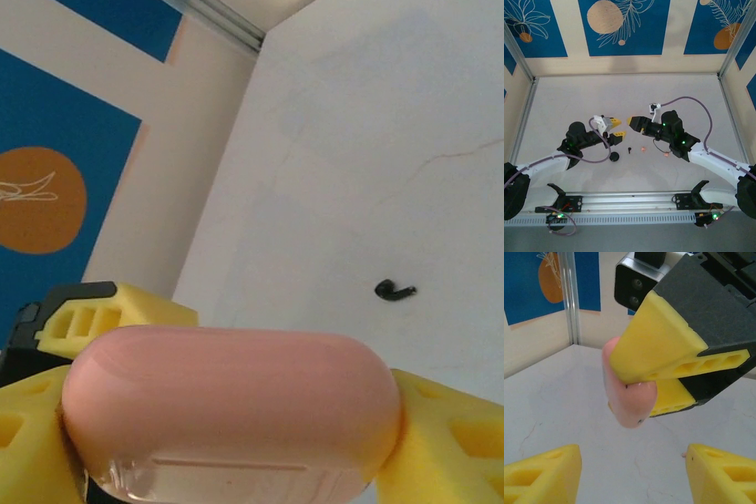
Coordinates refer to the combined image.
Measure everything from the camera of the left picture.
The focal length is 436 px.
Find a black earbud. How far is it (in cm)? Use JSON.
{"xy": [393, 292], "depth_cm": 33.8}
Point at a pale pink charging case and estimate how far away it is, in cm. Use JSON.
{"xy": [230, 405], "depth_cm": 6.5}
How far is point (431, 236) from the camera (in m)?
0.33
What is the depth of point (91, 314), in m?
0.15
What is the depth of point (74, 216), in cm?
67.8
